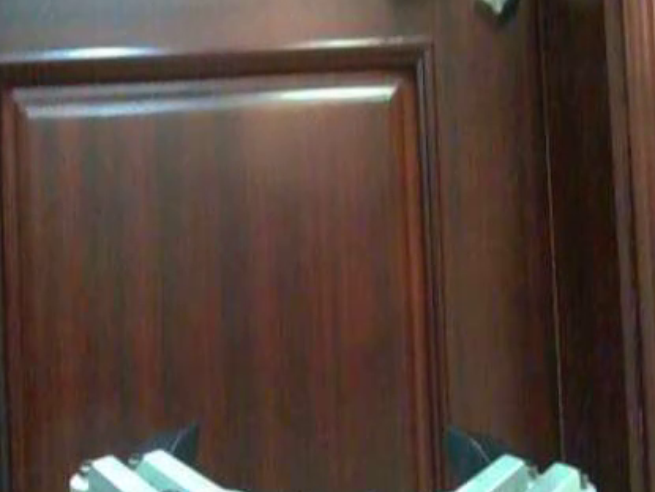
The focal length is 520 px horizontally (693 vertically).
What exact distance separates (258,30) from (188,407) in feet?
0.931

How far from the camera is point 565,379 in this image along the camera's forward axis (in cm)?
50.8

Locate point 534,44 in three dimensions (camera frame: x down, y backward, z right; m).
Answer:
(-0.153, -0.538, 0.210)

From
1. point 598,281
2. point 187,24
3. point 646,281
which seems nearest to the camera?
point 646,281

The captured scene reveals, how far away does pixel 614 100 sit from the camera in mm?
441

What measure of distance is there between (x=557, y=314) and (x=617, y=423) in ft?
0.332

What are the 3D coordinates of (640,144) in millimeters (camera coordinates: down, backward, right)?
(-62, -432, 254)

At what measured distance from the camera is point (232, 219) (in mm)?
496

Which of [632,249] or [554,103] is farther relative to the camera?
[554,103]

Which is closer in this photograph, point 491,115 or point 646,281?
point 646,281

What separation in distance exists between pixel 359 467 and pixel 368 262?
0.151 metres

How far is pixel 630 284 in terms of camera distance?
1.423 feet

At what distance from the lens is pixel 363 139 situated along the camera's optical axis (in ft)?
1.695

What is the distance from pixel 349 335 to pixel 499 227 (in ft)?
0.565

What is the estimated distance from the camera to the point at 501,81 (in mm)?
535

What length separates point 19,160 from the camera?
47.2 centimetres

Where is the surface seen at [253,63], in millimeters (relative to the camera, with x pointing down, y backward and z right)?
(-134, -505, -73)

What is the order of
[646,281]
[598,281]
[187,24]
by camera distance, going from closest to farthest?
[646,281], [598,281], [187,24]

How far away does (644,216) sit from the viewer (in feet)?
1.408

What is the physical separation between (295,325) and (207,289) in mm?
90

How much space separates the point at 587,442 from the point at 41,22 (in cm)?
59.0

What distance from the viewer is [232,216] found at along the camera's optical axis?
496 millimetres
